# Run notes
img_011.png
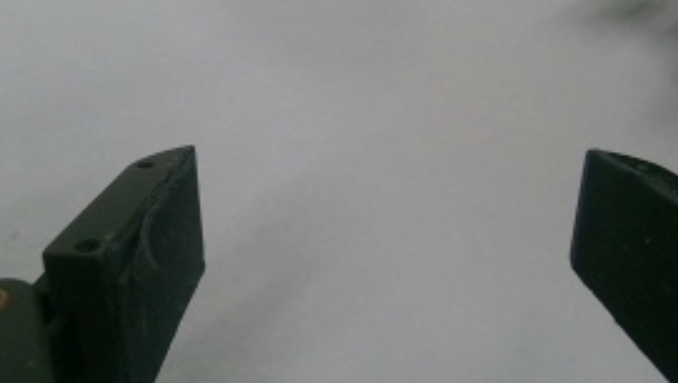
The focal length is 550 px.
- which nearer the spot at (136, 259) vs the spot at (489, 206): The spot at (136, 259).
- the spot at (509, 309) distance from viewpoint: 18.9 cm.
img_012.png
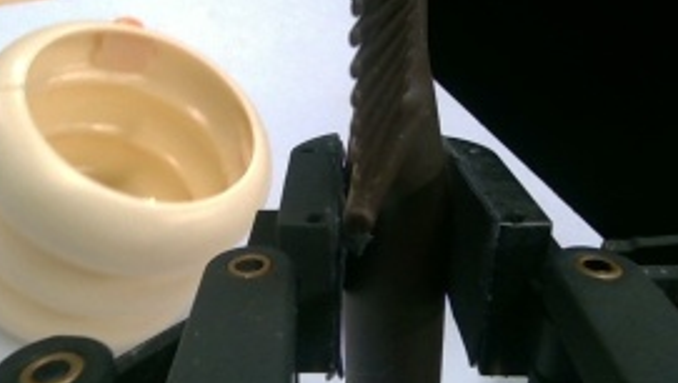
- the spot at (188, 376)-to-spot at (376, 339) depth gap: 4.2 cm.
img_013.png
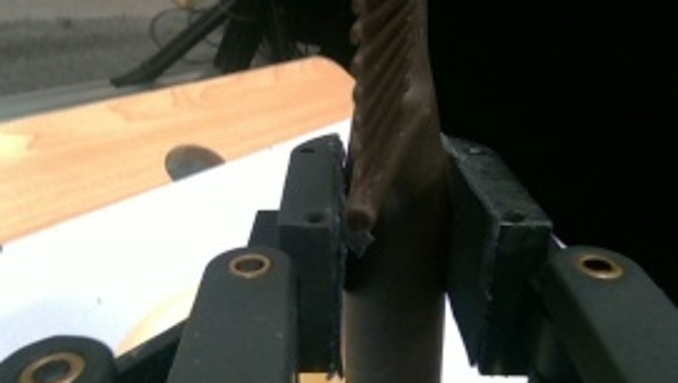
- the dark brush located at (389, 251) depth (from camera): 9.2 cm.
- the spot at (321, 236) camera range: 7.8 cm.
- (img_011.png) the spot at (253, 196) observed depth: 17.4 cm.
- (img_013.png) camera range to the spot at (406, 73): 8.8 cm.
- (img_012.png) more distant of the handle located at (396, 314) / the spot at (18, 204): The spot at (18, 204).
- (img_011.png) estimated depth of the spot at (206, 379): 13.9 cm.
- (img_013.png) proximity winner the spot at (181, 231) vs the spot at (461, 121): The spot at (181, 231).
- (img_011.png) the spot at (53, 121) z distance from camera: 16.1 cm.
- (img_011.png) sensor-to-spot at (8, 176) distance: 14.7 cm.
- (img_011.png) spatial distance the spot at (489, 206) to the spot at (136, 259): 16.4 cm.
